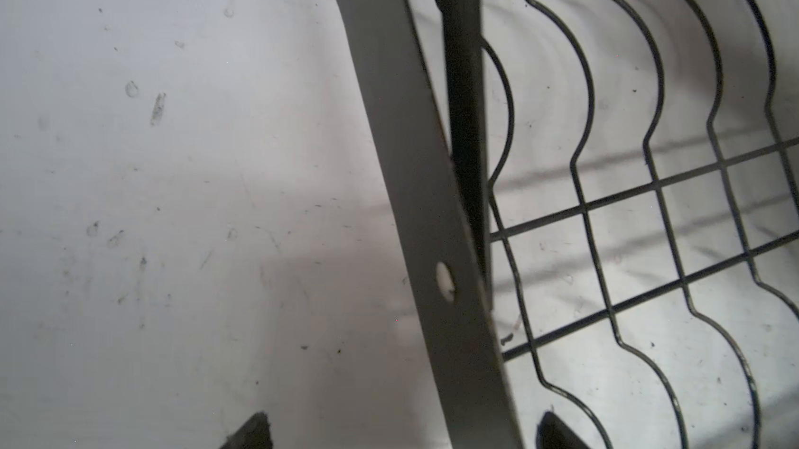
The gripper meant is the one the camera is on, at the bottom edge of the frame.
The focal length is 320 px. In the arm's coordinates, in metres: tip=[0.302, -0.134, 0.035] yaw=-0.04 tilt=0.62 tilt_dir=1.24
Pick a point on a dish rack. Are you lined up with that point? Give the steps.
Dish rack: pixel (479, 284)
Where the gripper would land if it went straight down: (382, 398)
Error right in the image ≈ 0.004 m
Error up in the image ≈ 0.039 m
Image right, in the arm's axes = (cos(yaw), sin(yaw)) = (cos(-0.04), sin(-0.04)) = (0.999, -0.040)
Image up, in the arm's axes = (-sin(yaw), cos(yaw)) = (0.040, 0.999)
Move = error right · image right + error up · image up = 0.004 · (0.999, -0.040) + 0.039 · (0.040, 0.999) = (0.006, 0.039) m
Target = tip + move = (0.302, -0.134) + (0.006, 0.039) = (0.308, -0.095) m
Length of the move = √(0.006² + 0.039²) = 0.039 m
Lined up (within 0.02 m)? 0.039 ≥ 0.02, so no
